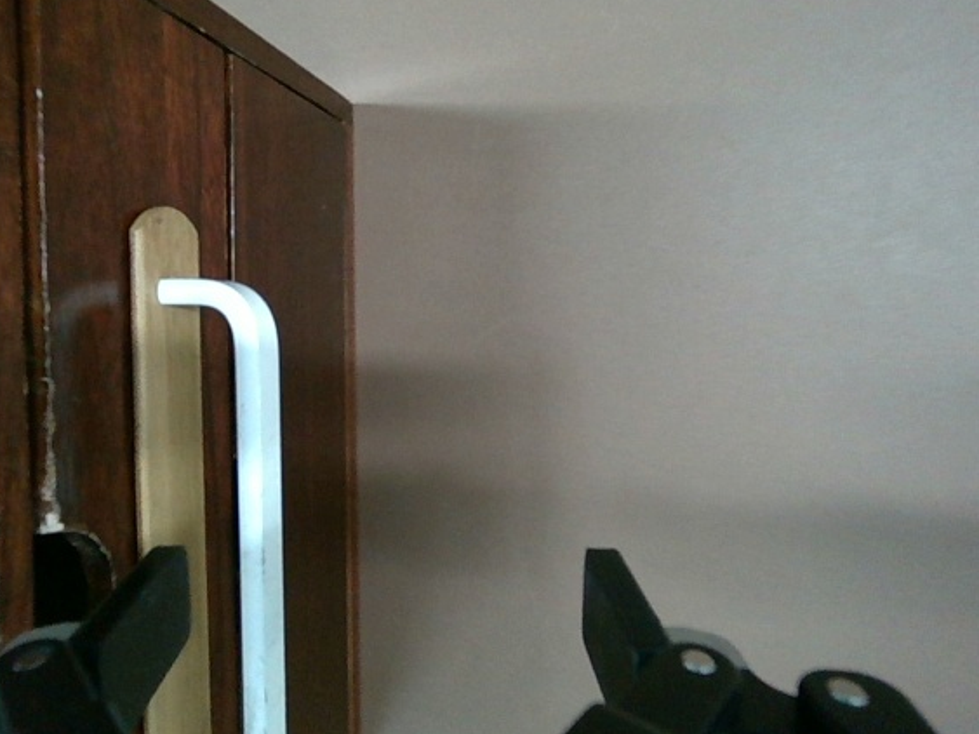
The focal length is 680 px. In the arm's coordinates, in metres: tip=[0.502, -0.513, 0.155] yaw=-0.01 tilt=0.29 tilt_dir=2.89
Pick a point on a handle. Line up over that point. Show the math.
Handle: pixel (239, 303)
Where the gripper would land: (503, 450)
Gap right in the picture ≈ -0.045 m
Gap up in the picture ≈ 0.070 m
Picture right, in the arm's axes = (cos(yaw), sin(yaw)) = (cos(-0.01), sin(-0.01)) = (1.000, -0.010)
Picture up, in the arm's axes = (-sin(yaw), cos(yaw)) = (0.010, 1.000)
Move = gap right * picture right + gap up * picture up = -0.045 * (1.000, -0.010) + 0.070 * (0.010, 1.000) = (-0.044, 0.070) m
New position = tip + move = (0.502, -0.513) + (-0.044, 0.070) = (0.458, -0.443) m
Distance to move = sqrt((-0.044)^2 + 0.070^2) = 0.083 m
Already lined up (within 0.02 m)? 0.083 >= 0.02, so no
